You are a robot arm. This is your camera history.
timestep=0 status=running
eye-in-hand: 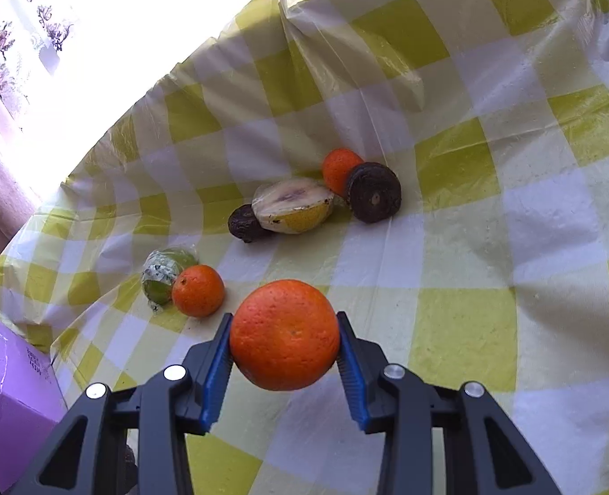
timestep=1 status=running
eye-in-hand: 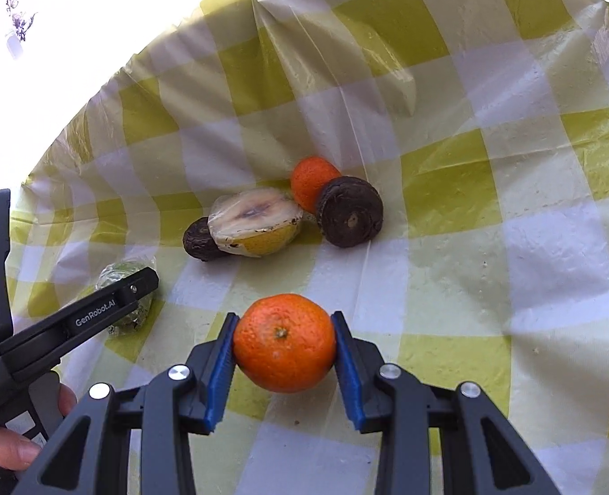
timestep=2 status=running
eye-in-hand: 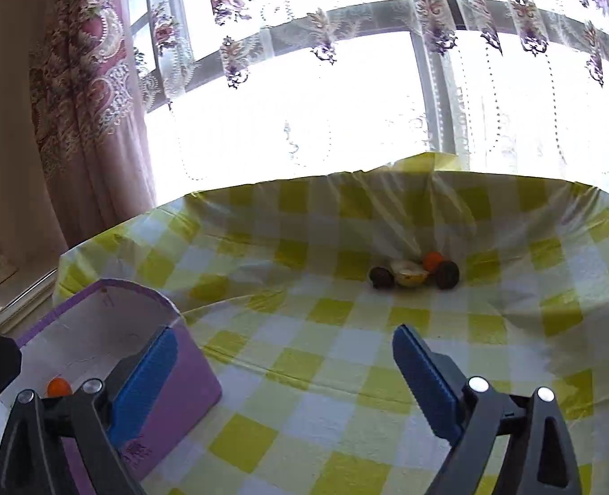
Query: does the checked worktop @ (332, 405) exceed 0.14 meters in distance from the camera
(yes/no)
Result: Yes
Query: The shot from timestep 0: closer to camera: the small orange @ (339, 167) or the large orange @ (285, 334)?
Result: The large orange
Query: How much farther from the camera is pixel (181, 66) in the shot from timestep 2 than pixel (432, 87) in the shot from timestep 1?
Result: 0.385 meters
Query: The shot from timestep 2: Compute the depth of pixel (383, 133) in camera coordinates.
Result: Around 0.520 meters
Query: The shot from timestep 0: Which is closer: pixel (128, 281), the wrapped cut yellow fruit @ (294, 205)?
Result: The wrapped cut yellow fruit @ (294, 205)
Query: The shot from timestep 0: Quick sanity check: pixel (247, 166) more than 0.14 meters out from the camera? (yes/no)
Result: Yes
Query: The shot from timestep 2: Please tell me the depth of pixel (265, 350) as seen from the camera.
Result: Around 0.341 meters
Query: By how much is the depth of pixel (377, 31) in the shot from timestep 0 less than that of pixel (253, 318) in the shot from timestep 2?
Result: 0.258 meters
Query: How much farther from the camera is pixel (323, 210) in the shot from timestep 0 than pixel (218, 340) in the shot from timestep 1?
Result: 0.103 meters
